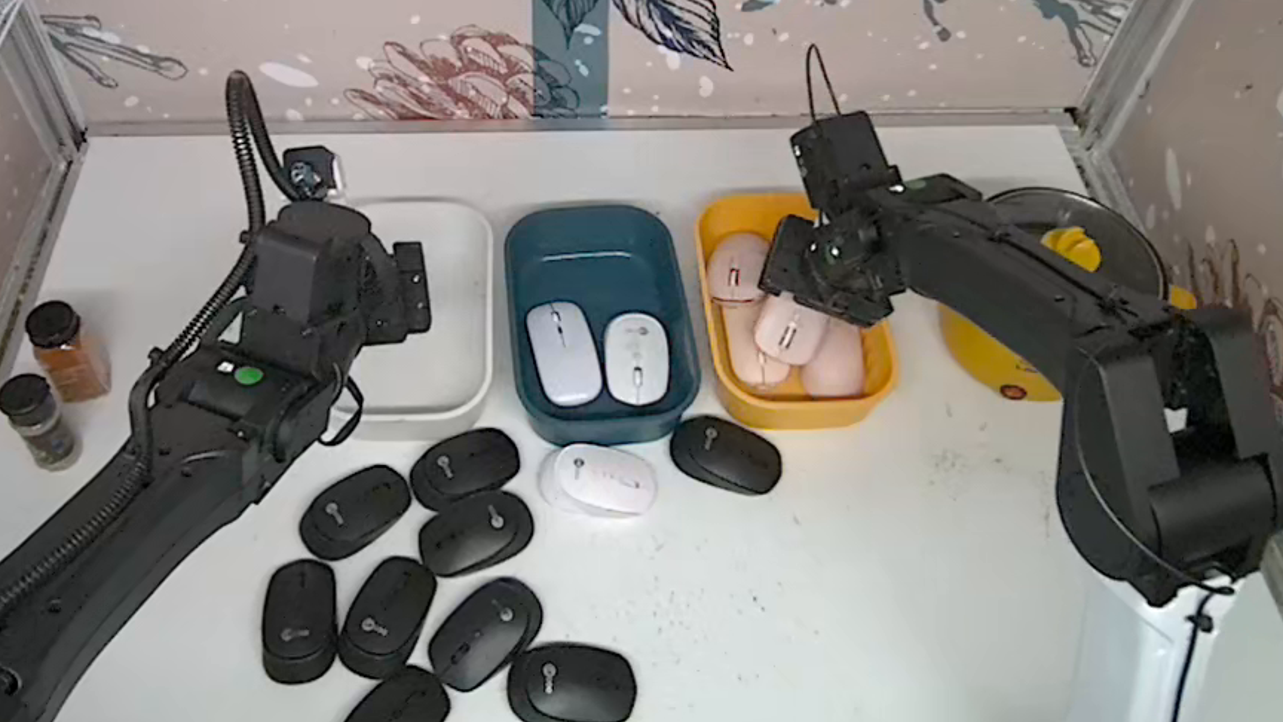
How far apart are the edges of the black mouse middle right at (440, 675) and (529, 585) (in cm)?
9.6
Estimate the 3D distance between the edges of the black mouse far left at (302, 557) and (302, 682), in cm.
9.5
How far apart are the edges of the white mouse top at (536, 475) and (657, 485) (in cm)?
10.4
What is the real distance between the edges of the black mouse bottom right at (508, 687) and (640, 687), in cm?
10.1
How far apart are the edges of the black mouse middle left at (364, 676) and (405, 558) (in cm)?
9.4
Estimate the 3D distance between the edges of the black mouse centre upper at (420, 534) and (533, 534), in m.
0.095
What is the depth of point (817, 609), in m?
0.890
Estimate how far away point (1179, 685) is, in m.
0.586
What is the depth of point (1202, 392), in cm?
57.3
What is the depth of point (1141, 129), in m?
1.209
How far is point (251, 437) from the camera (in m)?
0.574
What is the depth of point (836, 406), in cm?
98.4
